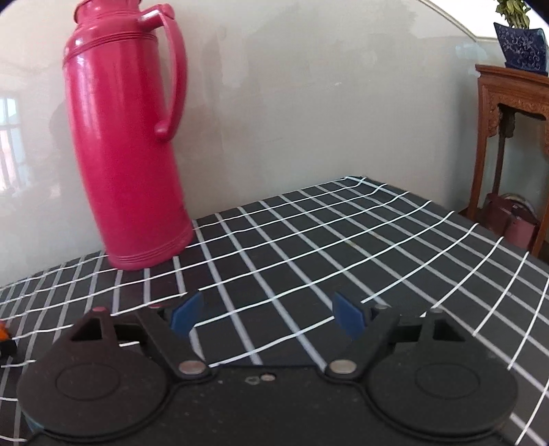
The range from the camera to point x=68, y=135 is 0.277 metres.
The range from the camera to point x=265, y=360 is 0.165 metres.
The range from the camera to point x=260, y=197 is 0.455 metres.
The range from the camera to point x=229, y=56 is 0.336 metres.
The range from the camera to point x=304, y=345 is 0.173 metres.
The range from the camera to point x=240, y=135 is 0.398 metres.
